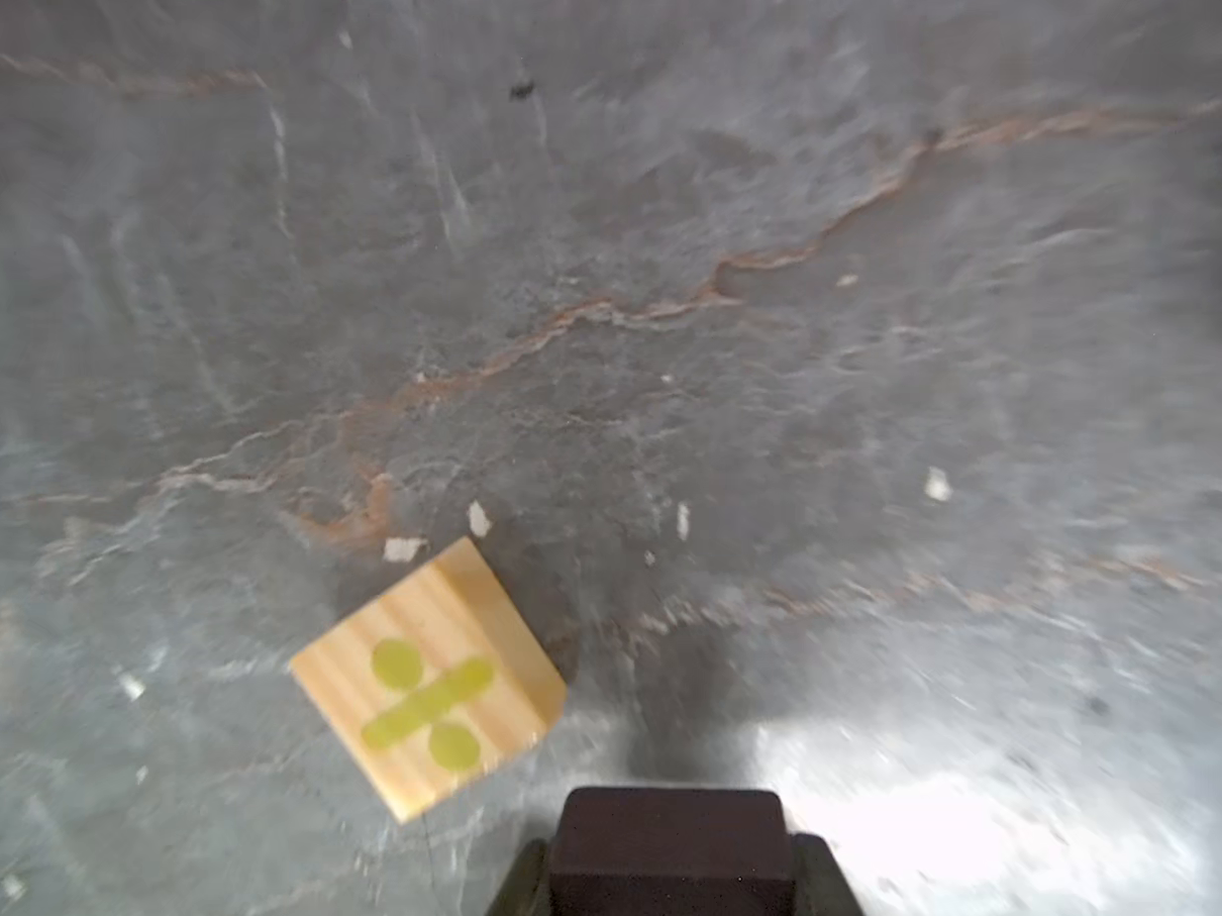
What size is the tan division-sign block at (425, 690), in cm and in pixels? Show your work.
True size ≈ 3.3 cm
Endpoints: (346, 747), (524, 622)
Apparent size = √((524 − 346)² + (747 − 622)²) = 218 px
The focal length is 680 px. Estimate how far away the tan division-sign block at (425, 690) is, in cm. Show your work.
Distance from the camera = focal length × true size / apparent size = 680 × 3.3 / 218 = 10.3 cm
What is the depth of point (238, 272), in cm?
10.6
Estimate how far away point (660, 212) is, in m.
0.099
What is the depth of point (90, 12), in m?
0.100
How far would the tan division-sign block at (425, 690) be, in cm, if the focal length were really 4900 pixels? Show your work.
Distance from the camera = focal length × true size / apparent size = 4900 × 3.3 / 218 = 74.2 cm
